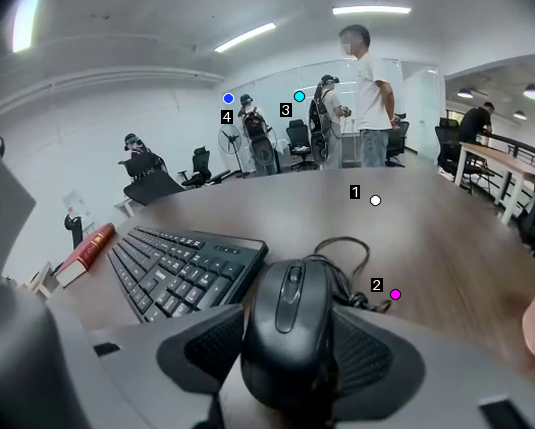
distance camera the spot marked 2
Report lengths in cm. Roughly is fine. 10 centimetres
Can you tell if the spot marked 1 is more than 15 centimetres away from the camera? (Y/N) Y
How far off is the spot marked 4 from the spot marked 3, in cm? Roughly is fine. 200 centimetres
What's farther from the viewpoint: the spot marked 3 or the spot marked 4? the spot marked 4
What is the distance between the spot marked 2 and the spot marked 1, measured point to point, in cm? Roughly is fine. 18 centimetres
